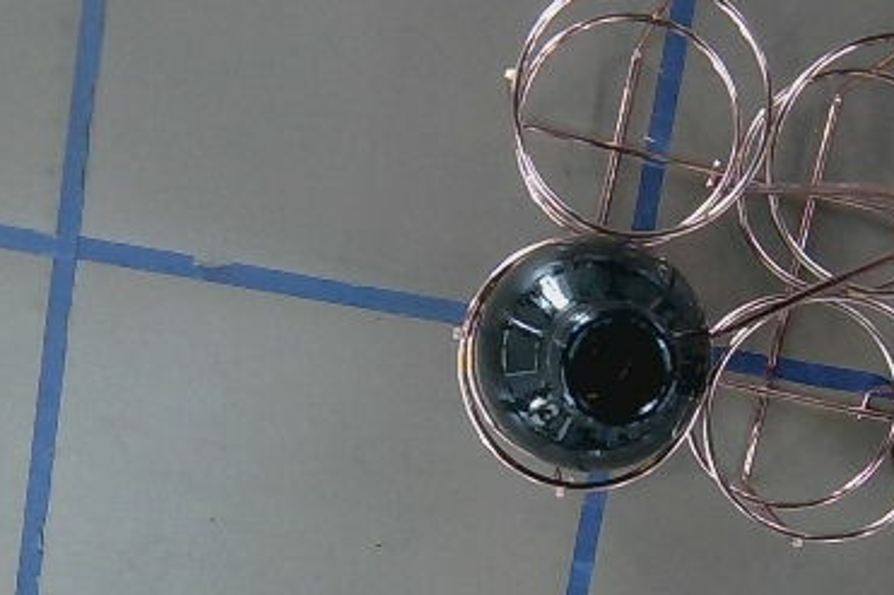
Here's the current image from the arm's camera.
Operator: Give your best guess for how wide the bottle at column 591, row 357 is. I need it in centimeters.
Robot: 7.0
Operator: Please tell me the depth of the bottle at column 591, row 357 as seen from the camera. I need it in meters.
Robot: 0.239
